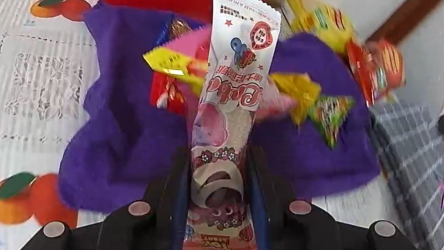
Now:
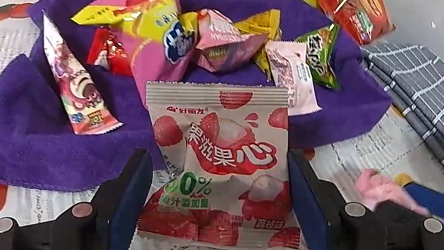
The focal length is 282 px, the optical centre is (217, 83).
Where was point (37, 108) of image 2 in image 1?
[113, 154]
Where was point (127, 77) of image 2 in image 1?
[178, 118]
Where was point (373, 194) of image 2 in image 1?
out of view
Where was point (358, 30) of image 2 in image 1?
[373, 87]
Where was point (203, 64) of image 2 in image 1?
hidden
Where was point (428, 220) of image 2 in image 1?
on the gripper
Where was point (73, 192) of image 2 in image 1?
hidden
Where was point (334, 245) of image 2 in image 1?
on the gripper
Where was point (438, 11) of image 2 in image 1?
out of view
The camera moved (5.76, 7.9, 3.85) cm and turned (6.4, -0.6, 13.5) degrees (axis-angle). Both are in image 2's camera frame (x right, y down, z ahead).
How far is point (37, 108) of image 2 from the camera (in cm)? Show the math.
Same point in image 1: (113, 154)
Lens distortion: too large to triangulate
Depth by eye ≈ 16.0 cm
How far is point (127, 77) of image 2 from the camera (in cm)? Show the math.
Same point in image 1: (178, 118)
Lens distortion: small
Corrected for the turn = (178, 118) rotated by (-6.4, 0.6, -13.5) degrees = (193, 158)
Parallax in y = 158 - 77 = 81 px
Pixels from centre = 158 - 83 = 75 px
Depth = (focal length · move down - pixels from centre · move ahead) / parallax = (282 · 7.9 - 75 · 3.85) / 81 = (2227.8 - 288.75) / 81 = 1939.05 / 81 = 23.9 cm
